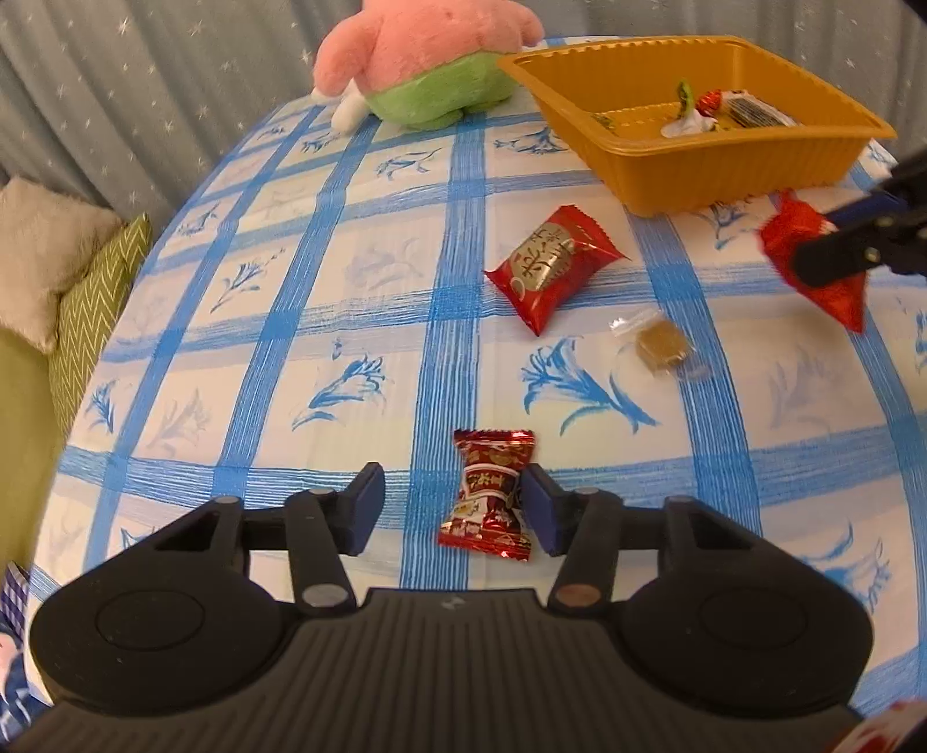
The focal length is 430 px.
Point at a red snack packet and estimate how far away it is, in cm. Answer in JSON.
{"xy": [568, 249], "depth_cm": 19.3}
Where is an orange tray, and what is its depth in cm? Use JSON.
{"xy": [623, 79], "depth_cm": 30.4}
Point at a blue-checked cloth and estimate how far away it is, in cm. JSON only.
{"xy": [313, 322], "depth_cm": 25.7}
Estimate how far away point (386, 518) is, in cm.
17.6
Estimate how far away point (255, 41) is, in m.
0.538
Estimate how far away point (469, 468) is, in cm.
16.3
